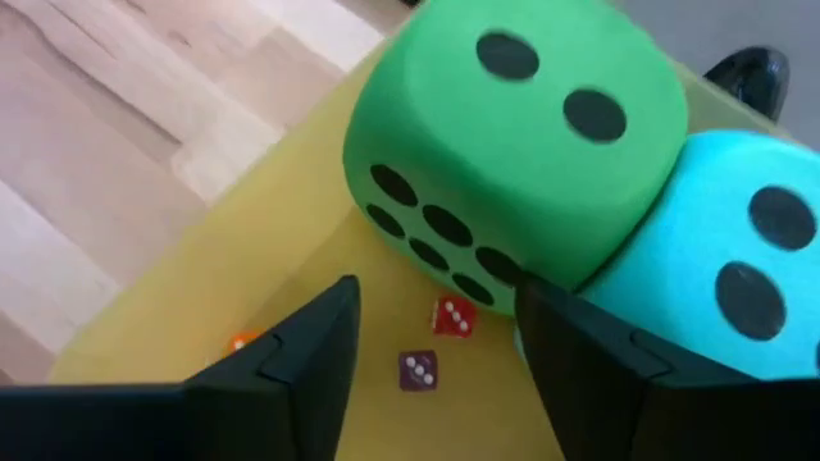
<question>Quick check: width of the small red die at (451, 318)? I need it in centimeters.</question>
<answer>1.6</answer>
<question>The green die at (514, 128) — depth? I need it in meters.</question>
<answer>0.101</answer>
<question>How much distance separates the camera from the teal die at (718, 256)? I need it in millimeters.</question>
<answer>96</answer>
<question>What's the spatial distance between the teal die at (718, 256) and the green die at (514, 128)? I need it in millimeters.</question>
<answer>55</answer>
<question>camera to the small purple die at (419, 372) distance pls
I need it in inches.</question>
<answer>6.1</answer>
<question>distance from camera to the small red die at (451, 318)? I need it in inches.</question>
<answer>6.3</answer>
